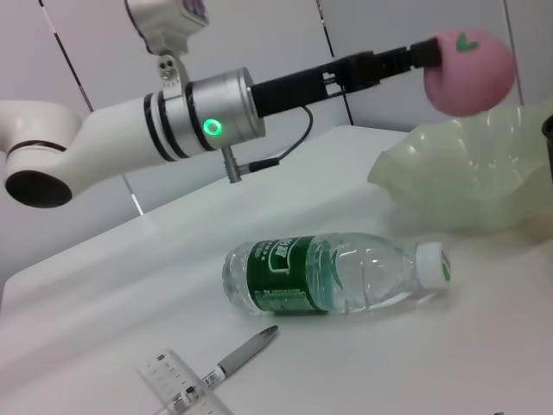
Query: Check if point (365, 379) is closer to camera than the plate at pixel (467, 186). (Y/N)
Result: Y
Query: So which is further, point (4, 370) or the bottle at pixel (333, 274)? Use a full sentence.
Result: Between point (4, 370) and the bottle at pixel (333, 274), the greater distance from the camera belongs to point (4, 370).
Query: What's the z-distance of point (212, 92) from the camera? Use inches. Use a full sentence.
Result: The z-distance from the camera to point (212, 92) is 15.3 in.
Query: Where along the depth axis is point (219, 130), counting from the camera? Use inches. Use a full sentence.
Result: Point (219, 130) sits 15.5 in from the camera.
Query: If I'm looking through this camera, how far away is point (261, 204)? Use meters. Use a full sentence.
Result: The camera is separated from point (261, 204) by 0.692 m.
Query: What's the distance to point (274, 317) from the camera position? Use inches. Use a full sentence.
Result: The distance between the lens and point (274, 317) is 17.0 in.
